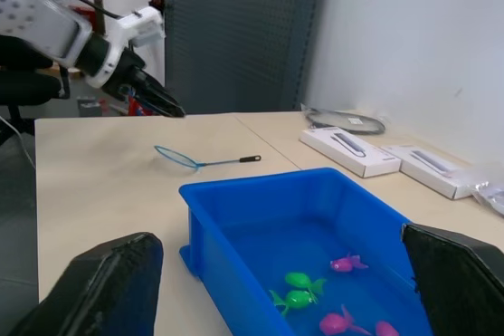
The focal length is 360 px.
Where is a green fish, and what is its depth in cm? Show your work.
Location: (296, 280)
Endpoints: (293, 272), (322, 291)
Span in the image = sqrt((322 - 293)**2 + (291 - 272)**2) = 35 px
Physical span ~ 3.3 cm
Distance = focal length * physical span / span in the image = 360 * 3.3 / 35 = 33.9 cm
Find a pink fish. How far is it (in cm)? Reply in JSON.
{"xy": [332, 325], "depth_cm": 28.8}
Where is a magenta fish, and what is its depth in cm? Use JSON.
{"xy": [348, 263], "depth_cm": 35.9}
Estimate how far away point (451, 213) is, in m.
0.554
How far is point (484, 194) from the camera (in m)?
0.602
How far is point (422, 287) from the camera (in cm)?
8.8
